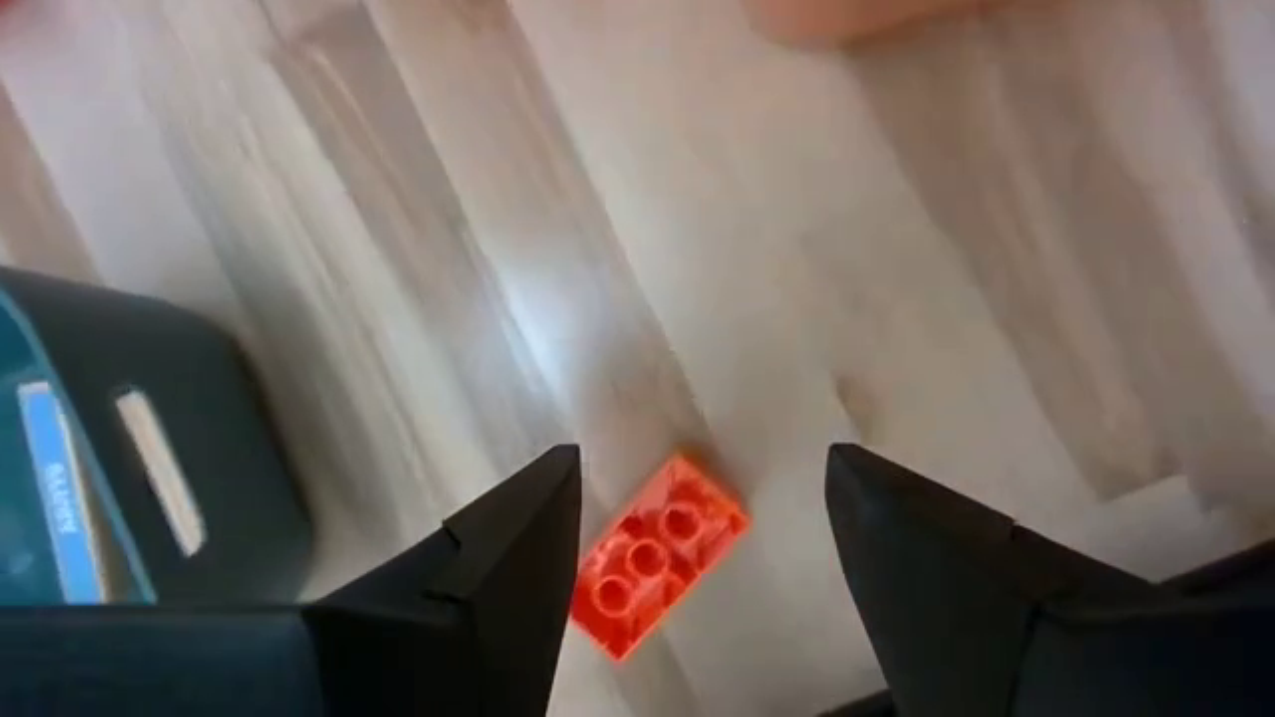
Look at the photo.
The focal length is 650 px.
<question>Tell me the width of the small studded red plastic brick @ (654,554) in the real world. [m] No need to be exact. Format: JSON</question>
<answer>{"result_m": 0.03}</answer>
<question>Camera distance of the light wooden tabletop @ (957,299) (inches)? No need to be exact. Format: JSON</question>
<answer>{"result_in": 8}</answer>
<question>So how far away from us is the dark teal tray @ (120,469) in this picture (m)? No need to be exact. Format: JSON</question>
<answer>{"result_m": 0.17}</answer>
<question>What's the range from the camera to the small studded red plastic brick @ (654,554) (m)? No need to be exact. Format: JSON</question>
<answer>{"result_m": 0.20}</answer>
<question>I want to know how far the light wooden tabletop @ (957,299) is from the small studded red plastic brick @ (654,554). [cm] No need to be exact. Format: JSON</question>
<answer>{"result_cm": 13}</answer>
